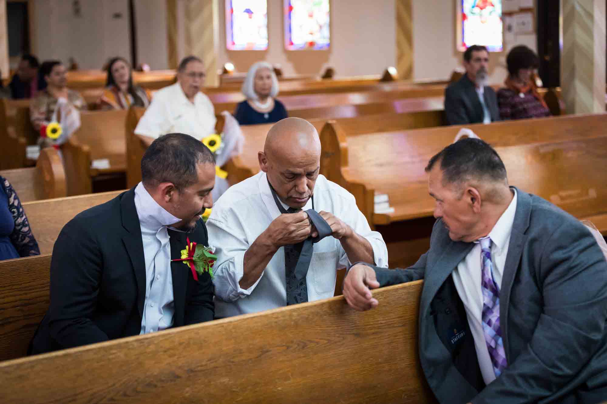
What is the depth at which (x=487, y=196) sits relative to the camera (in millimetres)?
2059

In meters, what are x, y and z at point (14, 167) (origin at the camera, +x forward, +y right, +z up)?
(7.00, -2.93, 0.35)

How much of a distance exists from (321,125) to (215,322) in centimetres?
388

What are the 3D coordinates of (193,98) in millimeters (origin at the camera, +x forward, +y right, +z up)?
(5586, -889, 839)

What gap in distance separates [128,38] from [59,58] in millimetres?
1948

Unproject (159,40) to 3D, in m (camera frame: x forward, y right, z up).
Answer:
(18.66, -3.88, 4.37)

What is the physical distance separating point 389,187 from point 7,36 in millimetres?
17392

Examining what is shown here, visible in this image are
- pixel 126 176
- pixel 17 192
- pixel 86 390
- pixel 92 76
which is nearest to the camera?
pixel 86 390

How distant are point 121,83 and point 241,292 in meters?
5.75

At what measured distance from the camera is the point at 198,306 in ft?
8.07

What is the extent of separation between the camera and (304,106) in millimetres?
7406

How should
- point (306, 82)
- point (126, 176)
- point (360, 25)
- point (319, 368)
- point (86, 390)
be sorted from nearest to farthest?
point (86, 390) < point (319, 368) < point (126, 176) < point (306, 82) < point (360, 25)

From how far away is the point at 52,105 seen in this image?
22.7ft

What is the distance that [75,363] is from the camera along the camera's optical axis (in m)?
1.63

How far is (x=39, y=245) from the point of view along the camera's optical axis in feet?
10.8

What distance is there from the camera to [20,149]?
6902mm

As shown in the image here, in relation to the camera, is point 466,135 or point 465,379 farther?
point 466,135

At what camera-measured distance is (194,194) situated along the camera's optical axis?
7.31 feet

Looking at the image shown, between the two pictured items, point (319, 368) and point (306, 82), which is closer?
point (319, 368)

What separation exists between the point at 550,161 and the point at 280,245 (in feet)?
9.76

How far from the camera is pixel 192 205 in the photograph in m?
2.24

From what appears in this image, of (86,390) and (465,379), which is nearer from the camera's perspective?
(86,390)

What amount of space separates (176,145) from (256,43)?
15.8m
